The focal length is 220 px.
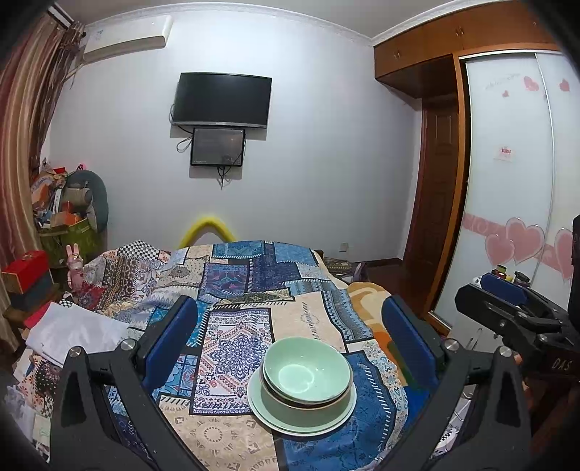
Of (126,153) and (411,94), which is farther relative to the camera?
(411,94)

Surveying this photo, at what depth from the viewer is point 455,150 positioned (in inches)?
63.19

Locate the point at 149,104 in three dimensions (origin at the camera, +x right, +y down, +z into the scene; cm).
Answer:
(-109.9, -100.8, 124.8)

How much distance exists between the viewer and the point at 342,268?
1.777 metres

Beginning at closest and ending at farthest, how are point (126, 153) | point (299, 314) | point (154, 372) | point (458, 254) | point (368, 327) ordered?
point (154, 372) < point (368, 327) < point (299, 314) < point (458, 254) < point (126, 153)

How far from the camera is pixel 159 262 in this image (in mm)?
967

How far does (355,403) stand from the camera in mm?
293

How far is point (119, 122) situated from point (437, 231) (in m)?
3.036

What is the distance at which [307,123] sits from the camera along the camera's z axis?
1704 millimetres

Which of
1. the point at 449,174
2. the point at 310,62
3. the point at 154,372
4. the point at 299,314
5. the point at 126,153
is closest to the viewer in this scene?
the point at 154,372

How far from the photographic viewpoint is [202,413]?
0.269 metres

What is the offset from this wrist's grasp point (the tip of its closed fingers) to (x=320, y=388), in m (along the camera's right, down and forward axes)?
(0.050, 0.224, 0.175)

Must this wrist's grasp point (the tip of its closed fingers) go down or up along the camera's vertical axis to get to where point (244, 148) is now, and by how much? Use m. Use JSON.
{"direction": "up", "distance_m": 0.696}

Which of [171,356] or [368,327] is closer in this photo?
[171,356]

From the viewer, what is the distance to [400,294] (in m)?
1.889

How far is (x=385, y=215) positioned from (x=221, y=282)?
195.0 cm

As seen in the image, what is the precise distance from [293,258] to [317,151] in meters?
1.152

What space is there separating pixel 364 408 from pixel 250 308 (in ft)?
1.314

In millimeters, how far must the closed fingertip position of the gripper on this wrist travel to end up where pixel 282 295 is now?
654

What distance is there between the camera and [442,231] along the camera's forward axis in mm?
1839

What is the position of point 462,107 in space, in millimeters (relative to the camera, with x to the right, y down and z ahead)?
(1110, -821, 940)

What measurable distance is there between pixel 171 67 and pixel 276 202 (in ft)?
4.852

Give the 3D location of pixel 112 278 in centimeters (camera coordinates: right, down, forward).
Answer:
(-85.1, 21.2, 79.9)

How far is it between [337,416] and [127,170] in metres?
1.897

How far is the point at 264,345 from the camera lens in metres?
0.451

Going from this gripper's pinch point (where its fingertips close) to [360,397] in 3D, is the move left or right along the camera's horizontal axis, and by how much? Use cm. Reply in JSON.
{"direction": "right", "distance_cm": 12.8}

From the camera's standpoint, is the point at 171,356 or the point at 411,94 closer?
the point at 171,356
